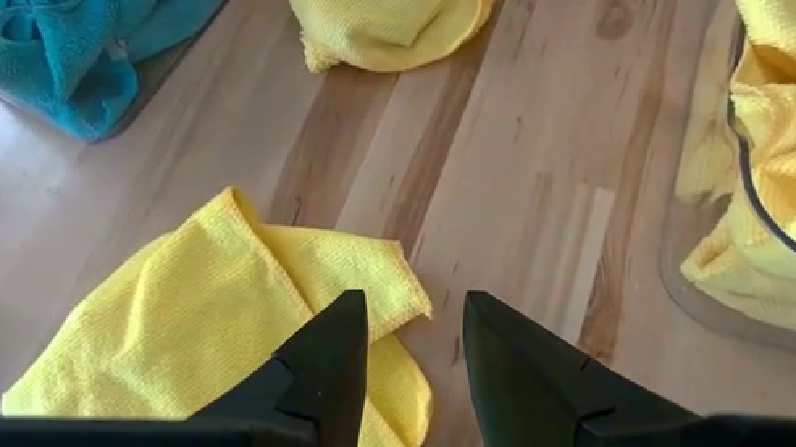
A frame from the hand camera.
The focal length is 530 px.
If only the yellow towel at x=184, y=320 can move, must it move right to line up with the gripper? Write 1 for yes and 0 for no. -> 1
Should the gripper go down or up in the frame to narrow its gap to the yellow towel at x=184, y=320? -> down
